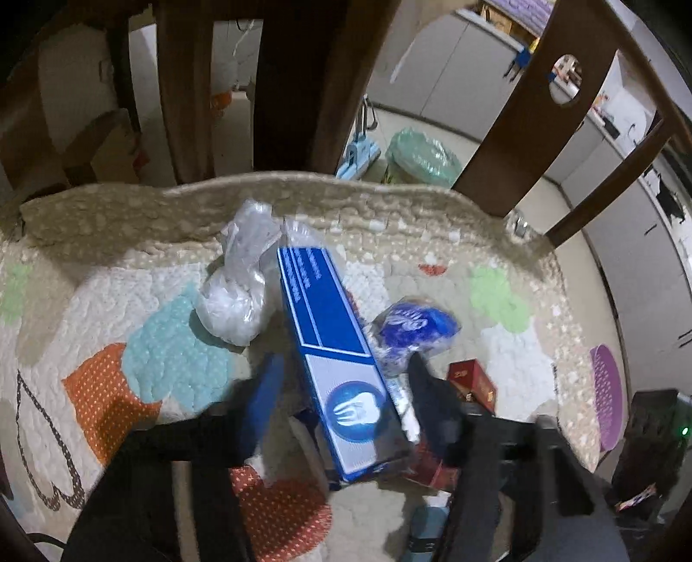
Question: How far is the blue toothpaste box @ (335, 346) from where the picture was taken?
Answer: 11.7 centimeters

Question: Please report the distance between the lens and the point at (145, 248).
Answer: 18.2 centimeters

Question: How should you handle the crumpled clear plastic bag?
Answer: Pinch it gently so it doesn't tear.

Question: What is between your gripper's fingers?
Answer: A long blue and white box.

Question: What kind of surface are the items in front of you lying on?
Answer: They are lying on a pale quilted cloth with colourful patches and heart shapes.

